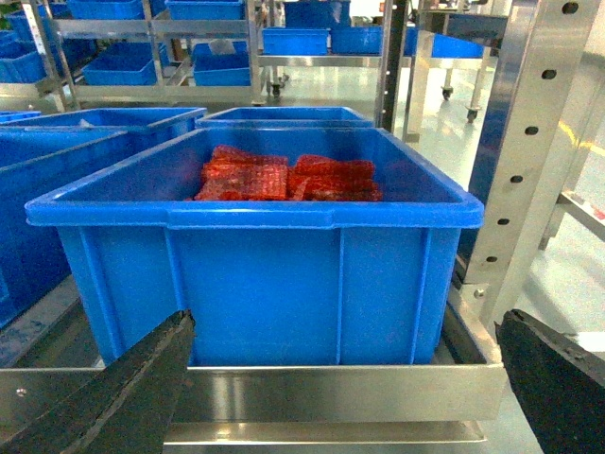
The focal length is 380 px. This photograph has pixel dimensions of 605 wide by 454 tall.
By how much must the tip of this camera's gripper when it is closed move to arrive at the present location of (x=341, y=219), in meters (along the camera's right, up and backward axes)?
(0.014, 0.034, -0.176)

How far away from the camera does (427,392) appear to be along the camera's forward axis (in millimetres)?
332

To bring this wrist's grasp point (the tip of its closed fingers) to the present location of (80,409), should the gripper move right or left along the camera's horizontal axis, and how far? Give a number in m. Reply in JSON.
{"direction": "left", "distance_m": 0.048}

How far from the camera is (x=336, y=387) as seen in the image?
0.33 metres

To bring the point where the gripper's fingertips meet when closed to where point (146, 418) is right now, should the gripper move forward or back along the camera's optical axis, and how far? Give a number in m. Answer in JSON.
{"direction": "back", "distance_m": 0.025}

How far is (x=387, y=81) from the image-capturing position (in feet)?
3.11

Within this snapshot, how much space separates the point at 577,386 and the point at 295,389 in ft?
0.92

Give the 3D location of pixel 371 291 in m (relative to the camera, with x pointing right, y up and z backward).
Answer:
(0.050, -0.046, -0.306)

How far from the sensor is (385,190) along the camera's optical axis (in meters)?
0.59

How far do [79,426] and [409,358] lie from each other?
0.31 m

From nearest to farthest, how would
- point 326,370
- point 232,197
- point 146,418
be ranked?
point 146,418 < point 326,370 < point 232,197

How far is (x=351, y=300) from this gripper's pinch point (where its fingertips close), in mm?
213

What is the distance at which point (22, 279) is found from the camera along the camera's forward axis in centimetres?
43.1

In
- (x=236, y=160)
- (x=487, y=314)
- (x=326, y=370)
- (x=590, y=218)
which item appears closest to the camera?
(x=326, y=370)

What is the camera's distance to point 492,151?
0.38m

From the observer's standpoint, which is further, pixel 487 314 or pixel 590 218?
pixel 590 218

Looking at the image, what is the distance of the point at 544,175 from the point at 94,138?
2.395 feet

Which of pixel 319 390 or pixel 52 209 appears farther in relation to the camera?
pixel 319 390

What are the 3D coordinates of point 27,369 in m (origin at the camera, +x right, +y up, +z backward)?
(-0.233, -0.111, -0.314)

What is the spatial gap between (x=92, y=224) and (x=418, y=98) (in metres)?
0.87

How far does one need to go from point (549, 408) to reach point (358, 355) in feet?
0.86

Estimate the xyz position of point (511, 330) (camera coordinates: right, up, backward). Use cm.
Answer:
(5.1, -2.4, -9.5)

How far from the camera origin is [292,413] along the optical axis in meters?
0.34

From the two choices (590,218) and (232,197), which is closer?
(232,197)

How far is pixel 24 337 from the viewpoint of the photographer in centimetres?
33.5

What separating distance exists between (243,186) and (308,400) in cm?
36.1

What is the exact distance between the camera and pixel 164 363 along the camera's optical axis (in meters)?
0.08
